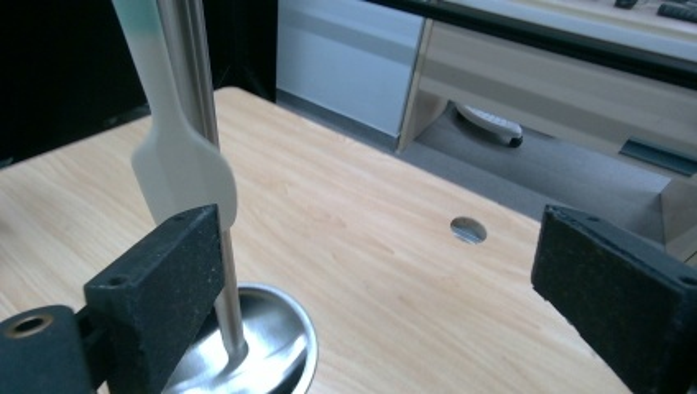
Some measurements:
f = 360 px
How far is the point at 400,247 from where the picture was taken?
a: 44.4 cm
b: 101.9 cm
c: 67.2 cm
a
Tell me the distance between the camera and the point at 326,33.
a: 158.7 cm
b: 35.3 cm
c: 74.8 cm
a
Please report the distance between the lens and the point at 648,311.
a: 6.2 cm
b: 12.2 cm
a
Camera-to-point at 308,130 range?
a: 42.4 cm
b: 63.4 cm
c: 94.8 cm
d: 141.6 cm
b
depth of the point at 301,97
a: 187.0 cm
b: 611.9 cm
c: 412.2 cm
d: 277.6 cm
a
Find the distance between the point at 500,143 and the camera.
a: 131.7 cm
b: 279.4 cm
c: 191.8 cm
c
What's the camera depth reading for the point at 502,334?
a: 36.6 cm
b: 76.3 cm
a
